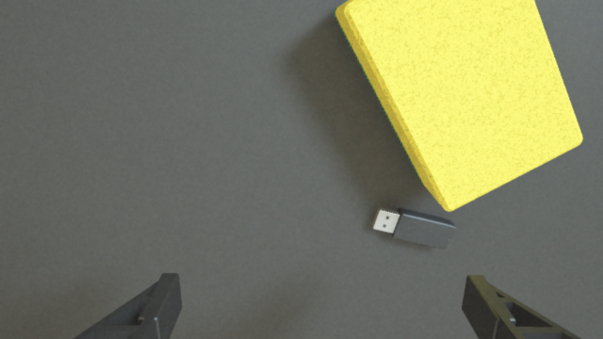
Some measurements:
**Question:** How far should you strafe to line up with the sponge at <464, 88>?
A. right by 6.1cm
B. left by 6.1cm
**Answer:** A. right by 6.1cm

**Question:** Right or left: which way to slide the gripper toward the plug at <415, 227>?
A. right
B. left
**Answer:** A. right

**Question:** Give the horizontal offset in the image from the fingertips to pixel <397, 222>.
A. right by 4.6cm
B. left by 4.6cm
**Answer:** A. right by 4.6cm

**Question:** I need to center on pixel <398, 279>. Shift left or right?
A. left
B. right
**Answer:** B. right

